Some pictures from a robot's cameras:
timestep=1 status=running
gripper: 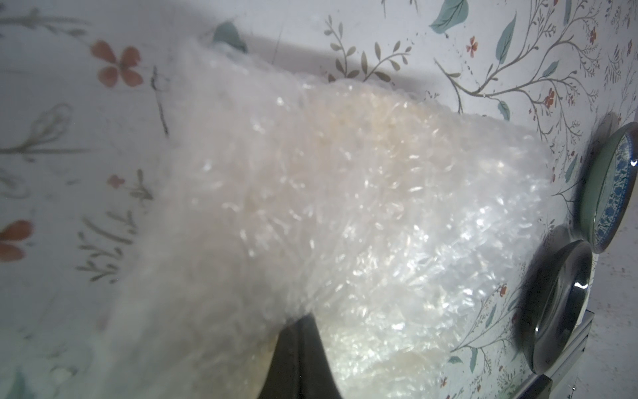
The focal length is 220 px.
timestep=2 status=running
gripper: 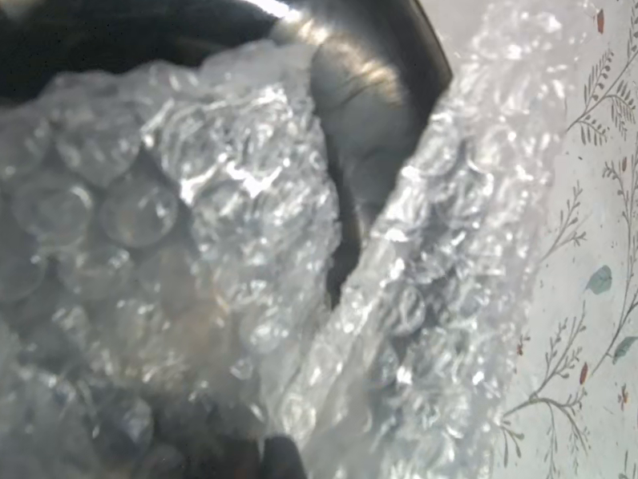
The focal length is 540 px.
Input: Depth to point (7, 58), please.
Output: Estimated at 7.1 centimetres.
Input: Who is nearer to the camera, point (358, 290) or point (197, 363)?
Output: I'd say point (197, 363).
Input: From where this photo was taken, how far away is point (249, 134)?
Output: Close to 9.0 centimetres.
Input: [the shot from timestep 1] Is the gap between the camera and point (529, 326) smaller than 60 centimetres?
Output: Yes.
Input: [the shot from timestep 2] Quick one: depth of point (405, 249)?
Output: It's about 11.6 centimetres away.
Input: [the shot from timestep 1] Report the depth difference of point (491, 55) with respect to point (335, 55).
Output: The gap is 4.4 centimetres.
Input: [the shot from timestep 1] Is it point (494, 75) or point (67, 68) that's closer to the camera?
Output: I'd say point (67, 68).
